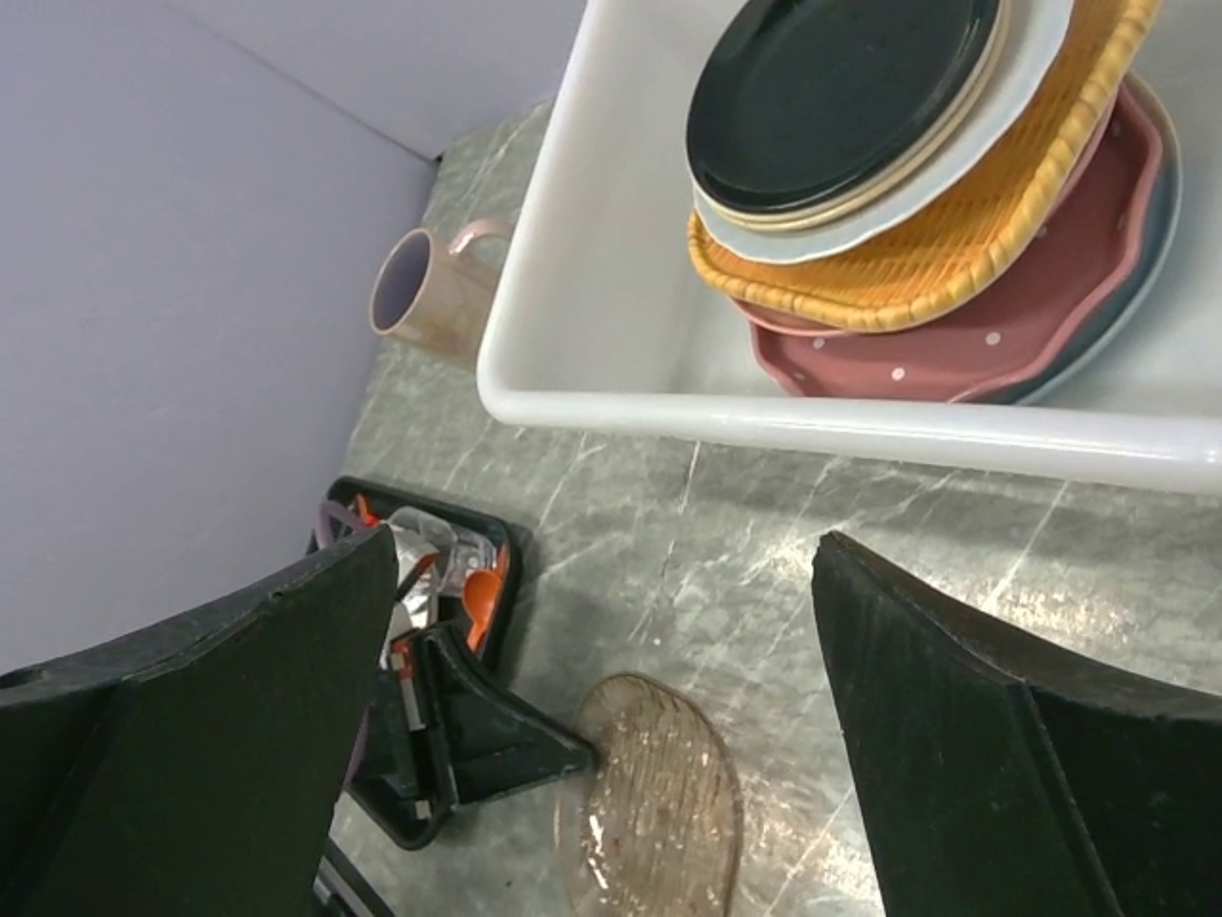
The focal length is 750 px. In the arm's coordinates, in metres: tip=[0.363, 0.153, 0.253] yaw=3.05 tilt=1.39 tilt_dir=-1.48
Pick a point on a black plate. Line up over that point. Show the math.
Black plate: pixel (816, 90)
Going straight down, the gripper lands at: (1024, 680)
Error right in the image ≈ -0.002 m
Error up in the image ≈ 0.248 m
Image right, in the arm's axes = (cos(yaw), sin(yaw)) = (cos(3.05), sin(3.05)) = (-0.996, 0.091)
Image up, in the arm's axes = (-sin(yaw), cos(yaw)) = (-0.091, -0.996)
Move = error right * image right + error up * image up = -0.002 * (-0.996, 0.091) + 0.248 * (-0.091, -0.996) = (-0.021, -0.247) m
New position = tip + move = (0.363, 0.153) + (-0.021, -0.247) = (0.342, -0.094) m
Distance to move = sqrt((-0.021)^2 + (-0.247)^2) = 0.248 m
Lined up before the move (within 0.02 m)? 0.248 >= 0.02, so no
